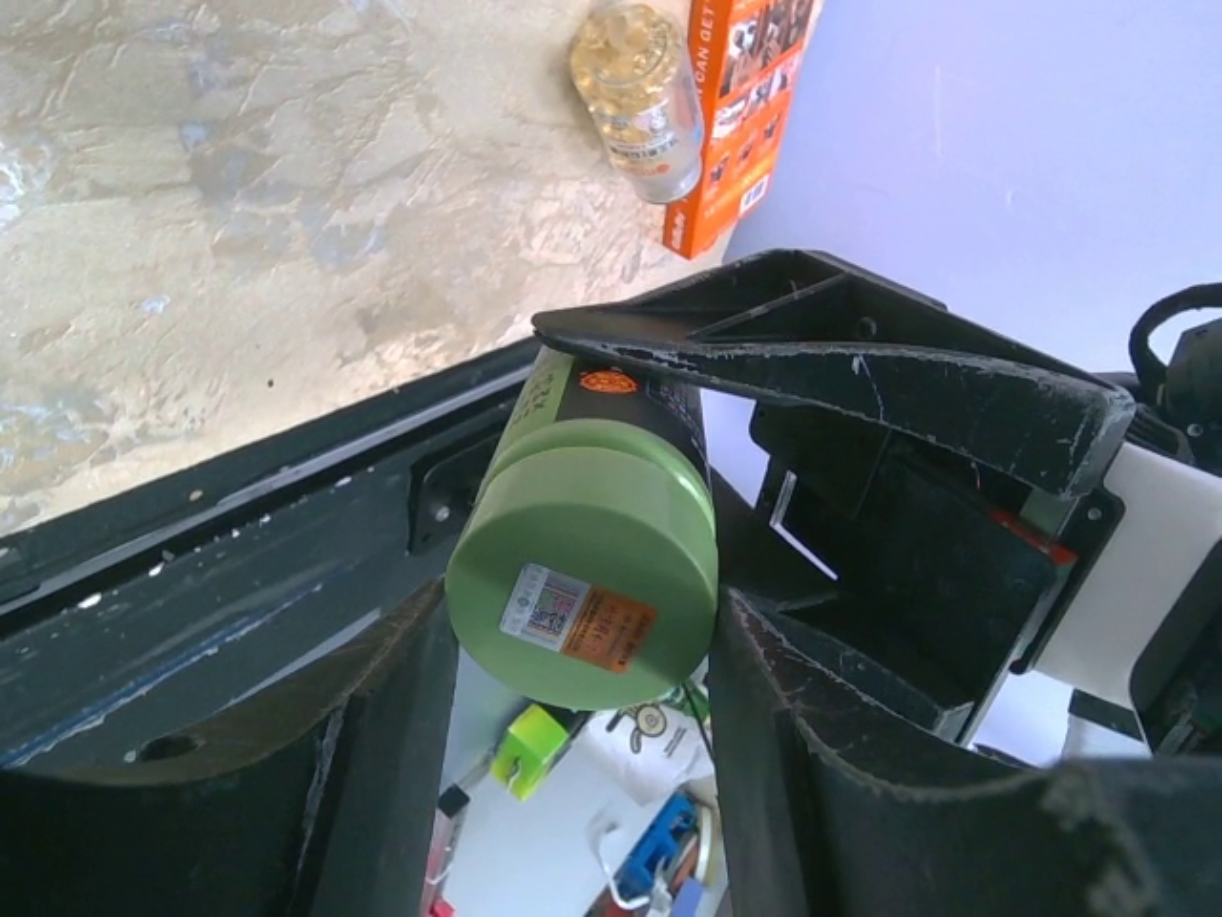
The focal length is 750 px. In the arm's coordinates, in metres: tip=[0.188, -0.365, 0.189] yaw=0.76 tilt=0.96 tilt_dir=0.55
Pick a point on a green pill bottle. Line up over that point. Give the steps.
Green pill bottle: pixel (583, 564)
Going straight down, the gripper lands at: (70, 234)
Gap right in the image ≈ -0.003 m
Gap up in the image ≈ 0.023 m (as if seen from straight overhead; perspective puts the point's pixel below the landing spot)
Image right, in the arm's axes = (cos(yaw), sin(yaw)) = (cos(0.76), sin(0.76)) = (0.725, 0.689)
Image up, in the arm's axes = (-sin(yaw), cos(yaw)) = (-0.689, 0.725)
Move = gap right × image right + gap up × image up = -0.003 × (0.725, 0.689) + 0.023 × (-0.689, 0.725) = (-0.018, 0.015) m
Target = tip + move = (0.188, -0.365) + (-0.018, 0.015) = (0.170, -0.350) m
Length of the move = √((-0.018)² + 0.015²) = 0.023 m
Lined up already (within 0.02 m)? 0.023 ≥ 0.02, so no
